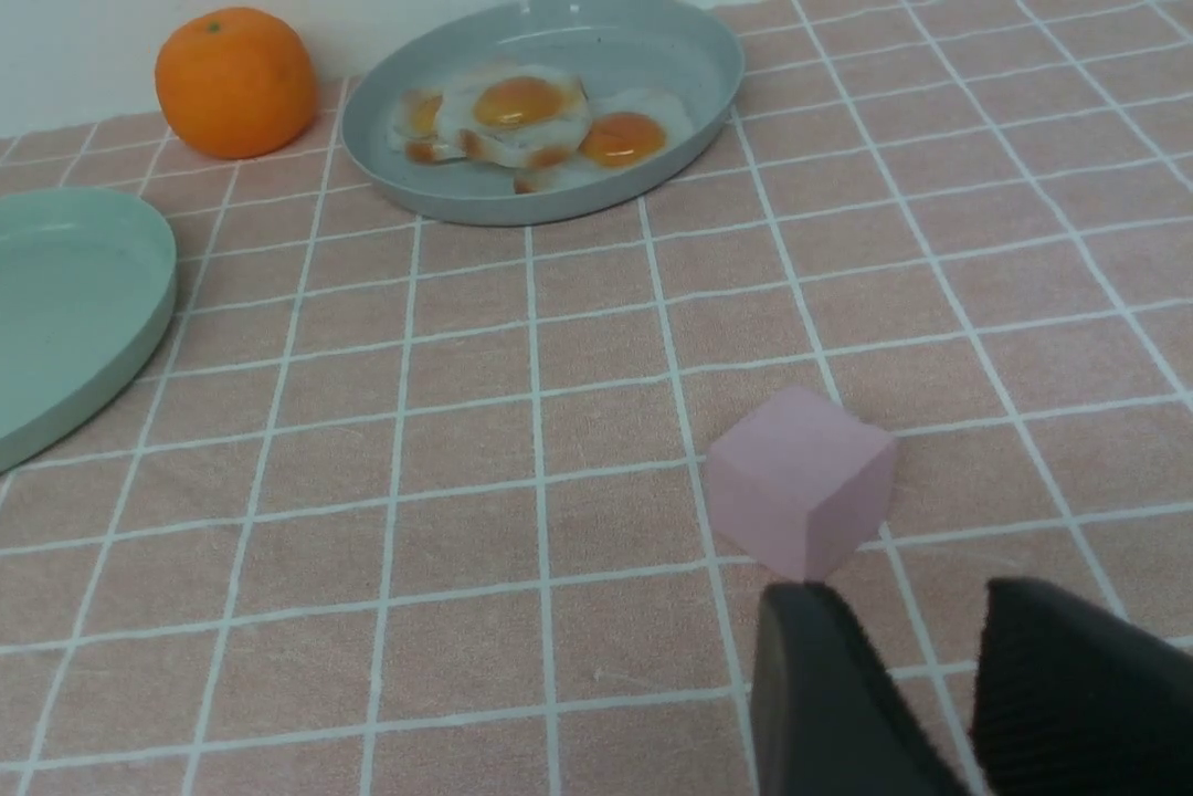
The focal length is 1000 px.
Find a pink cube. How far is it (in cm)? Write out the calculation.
Location: (802, 480)
Opposite edges: (754, 559), (840, 406)
Span in pixels = √((840 - 754)² + (559 - 406)²) = 176 px
Real span ≈ 4.8 cm
Distance = focal length · real span / span in pixels = 1000 · 4.8 / 176 = 27.3 cm
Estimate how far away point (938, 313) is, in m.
0.340
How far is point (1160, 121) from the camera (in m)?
0.394
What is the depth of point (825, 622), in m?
0.099
